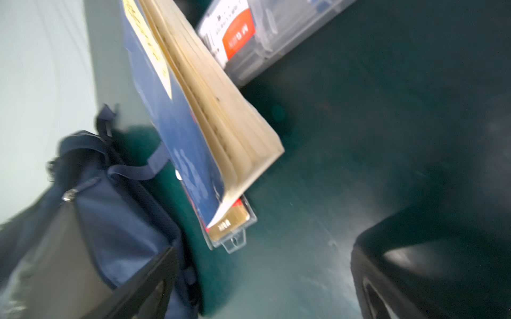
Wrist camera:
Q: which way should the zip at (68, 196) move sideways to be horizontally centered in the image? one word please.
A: right
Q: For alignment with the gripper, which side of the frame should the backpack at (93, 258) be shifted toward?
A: right
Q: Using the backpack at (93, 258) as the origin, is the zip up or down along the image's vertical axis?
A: up
